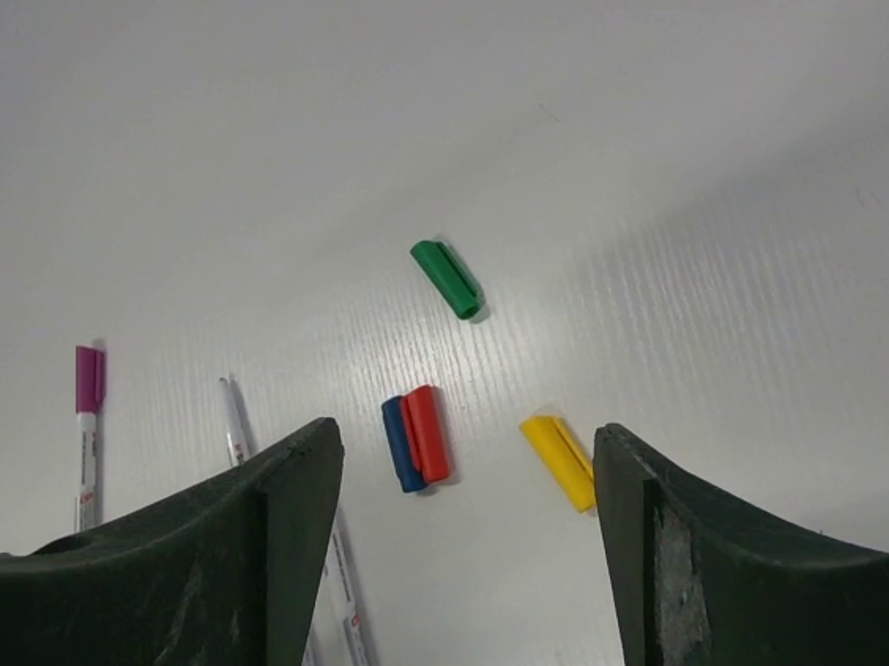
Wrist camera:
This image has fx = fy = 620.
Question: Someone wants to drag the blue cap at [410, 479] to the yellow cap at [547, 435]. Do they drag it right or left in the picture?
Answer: right

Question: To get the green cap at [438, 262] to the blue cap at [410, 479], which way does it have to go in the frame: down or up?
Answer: down

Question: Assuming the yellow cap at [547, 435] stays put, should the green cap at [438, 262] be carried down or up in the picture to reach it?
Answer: down

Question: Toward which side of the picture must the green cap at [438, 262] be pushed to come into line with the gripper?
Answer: right

